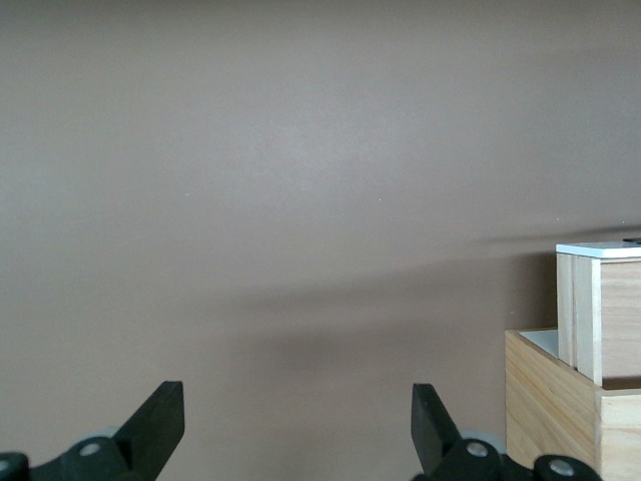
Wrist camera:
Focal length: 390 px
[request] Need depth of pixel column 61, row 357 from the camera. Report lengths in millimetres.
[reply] 583 millimetres.
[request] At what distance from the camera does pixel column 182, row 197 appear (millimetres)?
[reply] 554 millimetres.
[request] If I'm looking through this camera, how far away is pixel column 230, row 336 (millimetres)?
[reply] 578 millimetres.
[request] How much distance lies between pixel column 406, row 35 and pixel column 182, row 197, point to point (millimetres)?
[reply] 384 millimetres.
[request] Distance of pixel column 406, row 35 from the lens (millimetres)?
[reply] 527 millimetres.
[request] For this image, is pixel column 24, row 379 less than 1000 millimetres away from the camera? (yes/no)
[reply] Yes.
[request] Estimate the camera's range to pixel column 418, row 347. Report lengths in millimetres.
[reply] 578 millimetres.
